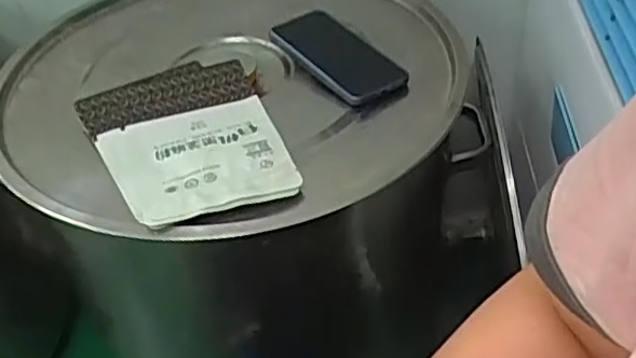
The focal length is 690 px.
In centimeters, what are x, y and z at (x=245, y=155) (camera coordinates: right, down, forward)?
(-6.7, -2.1, 63.6)

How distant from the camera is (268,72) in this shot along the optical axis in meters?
0.772

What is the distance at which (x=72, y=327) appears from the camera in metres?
1.039

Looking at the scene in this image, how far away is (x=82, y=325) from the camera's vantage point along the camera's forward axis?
3.402 feet

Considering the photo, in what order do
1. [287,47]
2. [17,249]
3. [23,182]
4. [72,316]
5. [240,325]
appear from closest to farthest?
1. [23,182]
2. [240,325]
3. [287,47]
4. [17,249]
5. [72,316]

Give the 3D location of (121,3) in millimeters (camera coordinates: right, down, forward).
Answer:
(-232, -207, 814)

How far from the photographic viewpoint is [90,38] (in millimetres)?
840

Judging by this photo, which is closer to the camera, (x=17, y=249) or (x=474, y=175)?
(x=474, y=175)

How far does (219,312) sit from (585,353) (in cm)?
38.0

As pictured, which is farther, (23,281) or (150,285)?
(23,281)

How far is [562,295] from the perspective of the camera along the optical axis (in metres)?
0.339

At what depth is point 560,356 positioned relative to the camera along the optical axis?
1.234 ft

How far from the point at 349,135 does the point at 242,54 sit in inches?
6.85

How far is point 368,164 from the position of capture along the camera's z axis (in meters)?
0.640

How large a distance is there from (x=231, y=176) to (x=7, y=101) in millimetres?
274

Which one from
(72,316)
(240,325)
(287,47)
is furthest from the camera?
(72,316)

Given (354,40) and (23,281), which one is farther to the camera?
(23,281)

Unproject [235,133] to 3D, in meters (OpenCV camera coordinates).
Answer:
(-0.079, -0.044, 0.664)

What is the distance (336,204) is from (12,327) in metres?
0.632

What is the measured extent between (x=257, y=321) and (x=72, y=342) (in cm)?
48.6

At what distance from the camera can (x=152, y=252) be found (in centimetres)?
59.4

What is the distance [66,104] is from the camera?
0.714 metres

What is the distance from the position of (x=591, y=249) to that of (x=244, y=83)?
1.625ft
